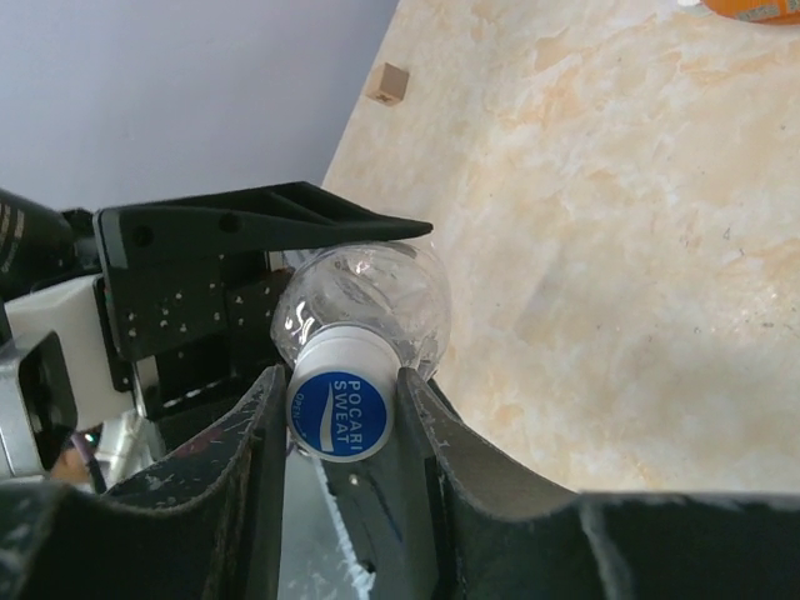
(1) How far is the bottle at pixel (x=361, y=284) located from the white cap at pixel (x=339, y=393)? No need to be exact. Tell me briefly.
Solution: My estimate is 6 centimetres.
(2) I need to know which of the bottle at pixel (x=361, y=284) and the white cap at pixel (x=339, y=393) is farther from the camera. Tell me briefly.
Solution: My answer is the bottle.
